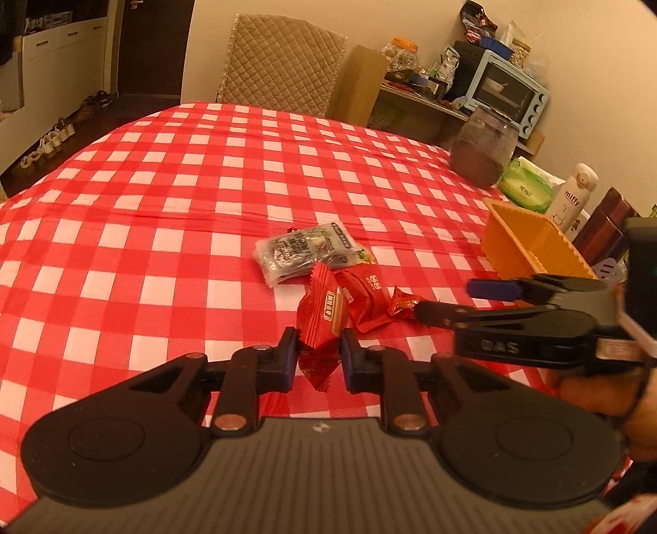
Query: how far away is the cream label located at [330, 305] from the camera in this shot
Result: 14.9 centimeters
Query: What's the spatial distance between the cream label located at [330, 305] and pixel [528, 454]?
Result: 11.5 centimeters
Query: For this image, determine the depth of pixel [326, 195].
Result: 37.9 centimeters
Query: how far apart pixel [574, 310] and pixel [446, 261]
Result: 20.6 centimeters
